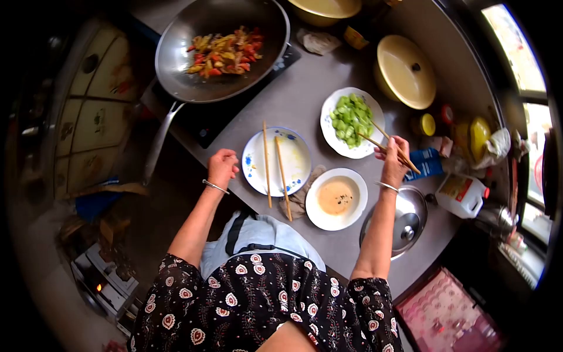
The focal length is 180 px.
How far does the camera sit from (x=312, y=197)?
0.510 m

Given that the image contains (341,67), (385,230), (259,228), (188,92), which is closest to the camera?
(385,230)

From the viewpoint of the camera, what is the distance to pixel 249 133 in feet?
1.638

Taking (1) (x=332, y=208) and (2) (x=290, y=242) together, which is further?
(1) (x=332, y=208)

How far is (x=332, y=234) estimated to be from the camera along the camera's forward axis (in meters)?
0.551

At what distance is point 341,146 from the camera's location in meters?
0.486

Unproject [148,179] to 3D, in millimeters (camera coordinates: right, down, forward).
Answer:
(-305, 10, 336)

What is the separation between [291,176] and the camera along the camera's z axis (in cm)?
51.5

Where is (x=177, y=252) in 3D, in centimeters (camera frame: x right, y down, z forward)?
(-20.7, 15.4, 29.5)

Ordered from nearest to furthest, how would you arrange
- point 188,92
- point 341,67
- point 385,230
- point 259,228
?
point 385,230
point 188,92
point 259,228
point 341,67

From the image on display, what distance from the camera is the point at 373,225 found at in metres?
0.337

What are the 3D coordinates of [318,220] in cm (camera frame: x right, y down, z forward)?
(11.0, 13.4, 51.9)

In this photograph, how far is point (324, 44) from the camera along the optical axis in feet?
1.365

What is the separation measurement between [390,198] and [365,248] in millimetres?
121

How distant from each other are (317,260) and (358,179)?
0.263 metres

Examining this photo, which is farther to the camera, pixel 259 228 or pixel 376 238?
pixel 259 228

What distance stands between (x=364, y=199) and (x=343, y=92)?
0.323m

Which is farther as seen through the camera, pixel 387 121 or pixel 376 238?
pixel 387 121

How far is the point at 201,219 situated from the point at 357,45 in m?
0.619

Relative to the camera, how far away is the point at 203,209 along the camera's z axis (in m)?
0.353

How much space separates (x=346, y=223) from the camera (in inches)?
20.72

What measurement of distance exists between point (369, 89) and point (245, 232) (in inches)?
23.78

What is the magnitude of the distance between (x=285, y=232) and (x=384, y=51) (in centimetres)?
54.4
